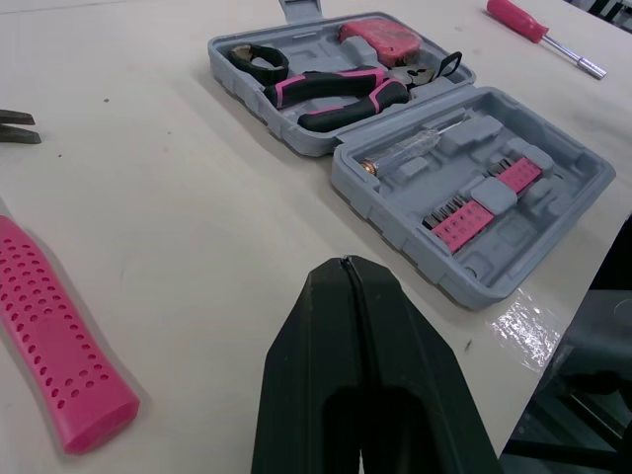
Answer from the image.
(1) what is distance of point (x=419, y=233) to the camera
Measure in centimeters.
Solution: 19.4
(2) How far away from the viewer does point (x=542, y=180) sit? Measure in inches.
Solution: 10.1
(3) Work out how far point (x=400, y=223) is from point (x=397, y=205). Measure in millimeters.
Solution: 27
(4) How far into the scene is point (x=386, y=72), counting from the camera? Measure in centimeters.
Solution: 30.0
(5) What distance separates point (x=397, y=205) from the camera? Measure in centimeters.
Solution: 21.9
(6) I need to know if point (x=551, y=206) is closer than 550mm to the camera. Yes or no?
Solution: yes
